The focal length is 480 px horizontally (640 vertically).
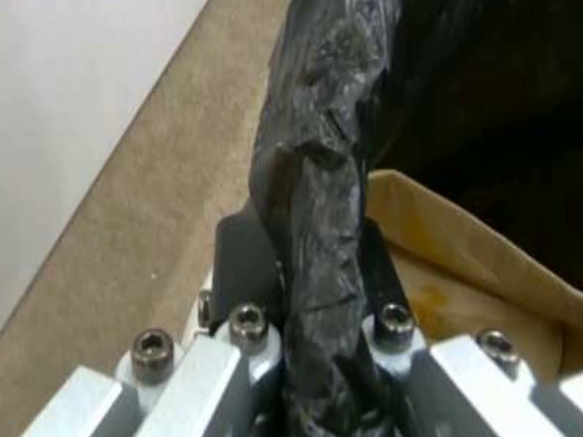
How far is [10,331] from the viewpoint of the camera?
0.521 m

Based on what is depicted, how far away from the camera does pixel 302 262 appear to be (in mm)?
101

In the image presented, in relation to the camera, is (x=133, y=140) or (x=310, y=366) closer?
(x=310, y=366)

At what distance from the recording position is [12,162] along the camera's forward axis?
1.478 feet

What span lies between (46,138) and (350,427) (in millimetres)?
493

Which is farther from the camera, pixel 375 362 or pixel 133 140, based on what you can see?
pixel 133 140

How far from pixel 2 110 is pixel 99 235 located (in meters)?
0.202

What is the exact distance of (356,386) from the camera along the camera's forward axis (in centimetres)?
9.2

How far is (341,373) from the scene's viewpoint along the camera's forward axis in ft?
0.301

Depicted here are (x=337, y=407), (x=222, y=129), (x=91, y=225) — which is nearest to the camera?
(x=337, y=407)

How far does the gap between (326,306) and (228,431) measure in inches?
1.03

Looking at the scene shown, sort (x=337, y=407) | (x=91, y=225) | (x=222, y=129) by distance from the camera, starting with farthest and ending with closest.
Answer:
(x=222, y=129) > (x=91, y=225) > (x=337, y=407)

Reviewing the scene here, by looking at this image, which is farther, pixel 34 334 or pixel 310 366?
pixel 34 334

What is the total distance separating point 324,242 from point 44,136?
0.475m

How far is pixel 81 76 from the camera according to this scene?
1.697 feet

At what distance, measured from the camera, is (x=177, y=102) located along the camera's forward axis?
2.329ft

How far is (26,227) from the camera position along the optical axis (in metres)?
0.504

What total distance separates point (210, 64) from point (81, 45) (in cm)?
27.9

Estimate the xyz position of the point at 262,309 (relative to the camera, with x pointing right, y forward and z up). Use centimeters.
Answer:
(-0.6, 10.2, -1.4)

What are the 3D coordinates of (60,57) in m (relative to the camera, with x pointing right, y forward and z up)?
(-0.237, 0.469, 0.124)

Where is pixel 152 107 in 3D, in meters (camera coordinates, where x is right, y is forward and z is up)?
(-0.208, 0.696, 0.123)

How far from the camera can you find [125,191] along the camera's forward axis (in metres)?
0.628

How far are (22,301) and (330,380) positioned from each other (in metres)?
0.554
